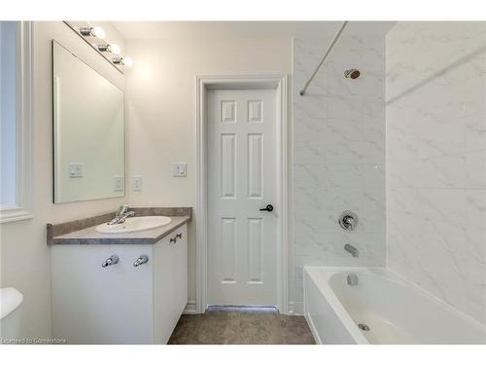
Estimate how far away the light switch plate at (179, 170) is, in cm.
180.6
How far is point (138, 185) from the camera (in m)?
1.812
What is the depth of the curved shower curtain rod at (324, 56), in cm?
99.0
